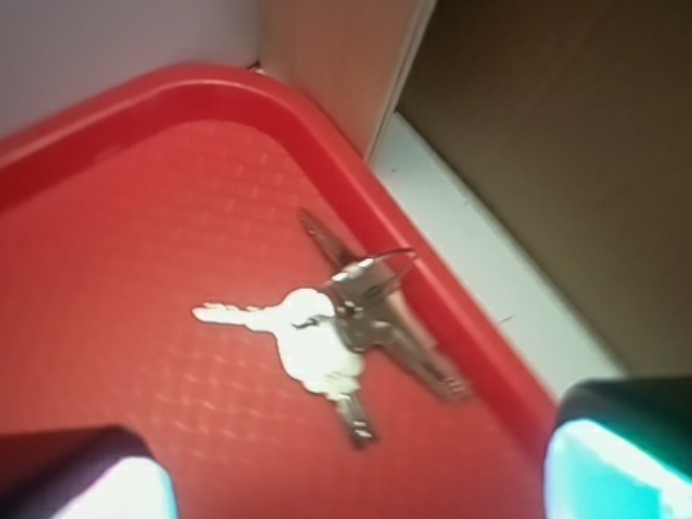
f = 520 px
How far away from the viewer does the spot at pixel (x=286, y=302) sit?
approx. 0.201 m
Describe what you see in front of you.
A bunch of silver keys on a ring lies in a red tray with a textured base and a raised rim. Beyond the tray are a pale strip and some brown, wood-like surfaces. Parts of my gripper show at the bottom corners of the view.
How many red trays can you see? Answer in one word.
One
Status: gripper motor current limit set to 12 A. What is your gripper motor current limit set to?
My gripper motor current limit is set to 12 A.
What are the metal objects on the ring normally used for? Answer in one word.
Unlocking
